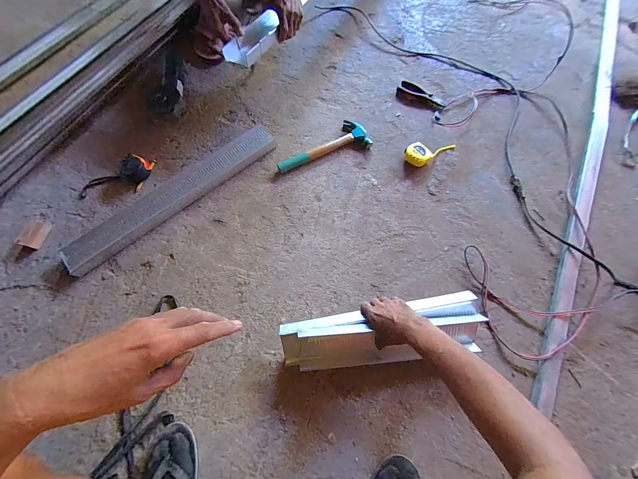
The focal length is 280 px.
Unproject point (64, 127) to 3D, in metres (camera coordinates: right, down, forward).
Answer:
(-0.730, -0.322, 0.797)

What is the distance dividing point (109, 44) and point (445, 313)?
1289mm

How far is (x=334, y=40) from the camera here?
0.930 m

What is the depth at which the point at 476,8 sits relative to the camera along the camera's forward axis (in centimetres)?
96.8

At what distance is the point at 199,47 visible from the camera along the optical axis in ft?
2.961

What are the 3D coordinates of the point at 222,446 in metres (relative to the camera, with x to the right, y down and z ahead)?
(-0.194, 0.416, 0.556)

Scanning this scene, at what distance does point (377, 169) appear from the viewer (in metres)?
0.772

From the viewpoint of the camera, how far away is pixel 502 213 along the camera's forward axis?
28.29 inches

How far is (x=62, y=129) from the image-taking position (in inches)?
31.27

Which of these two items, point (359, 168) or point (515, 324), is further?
point (359, 168)

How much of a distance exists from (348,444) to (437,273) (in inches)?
16.42

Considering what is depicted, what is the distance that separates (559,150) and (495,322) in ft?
1.718

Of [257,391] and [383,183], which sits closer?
[257,391]

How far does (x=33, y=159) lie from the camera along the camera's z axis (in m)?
0.772

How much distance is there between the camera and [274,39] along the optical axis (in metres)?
0.726

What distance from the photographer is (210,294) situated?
658mm

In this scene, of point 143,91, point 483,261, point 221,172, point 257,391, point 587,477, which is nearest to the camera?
point 587,477

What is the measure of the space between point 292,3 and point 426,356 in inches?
34.16

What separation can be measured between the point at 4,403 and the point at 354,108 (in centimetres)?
88.3

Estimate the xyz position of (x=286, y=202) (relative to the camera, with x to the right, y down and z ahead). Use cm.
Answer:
(-8.6, -9.9, 73.9)

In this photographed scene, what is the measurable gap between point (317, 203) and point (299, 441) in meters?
0.536

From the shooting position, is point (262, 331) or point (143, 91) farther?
point (143, 91)

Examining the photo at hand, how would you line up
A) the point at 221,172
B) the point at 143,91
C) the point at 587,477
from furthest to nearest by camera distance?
the point at 143,91 → the point at 221,172 → the point at 587,477
